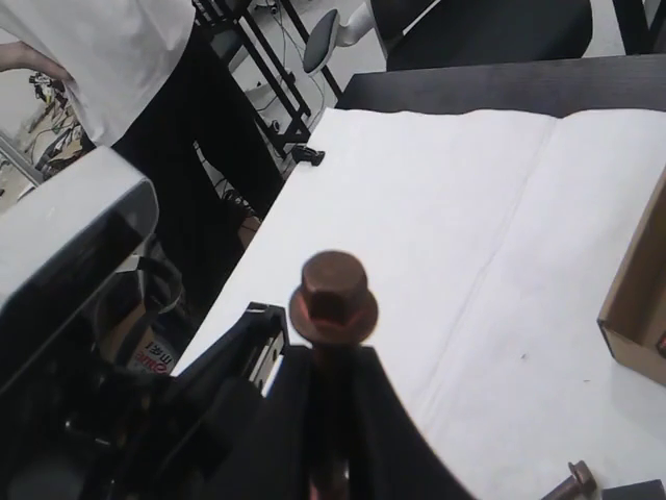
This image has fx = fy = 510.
**Which is farther out, the point at 83,291 or the point at 547,423?**
The point at 547,423

**Which is farther out, the point at 392,49 or the point at 333,274?**
The point at 392,49

**Which is farther out, the point at 138,59 or the point at 478,93?**
The point at 138,59

**Can you tell how far the point at 619,422 is from the camera? Round it. Write numbers in words.**
Thirty-two centimetres

**Could you tell me how far apart the point at 333,274 and the point at 83,291 really are? Round it. Write numbers in words.**
Ten centimetres

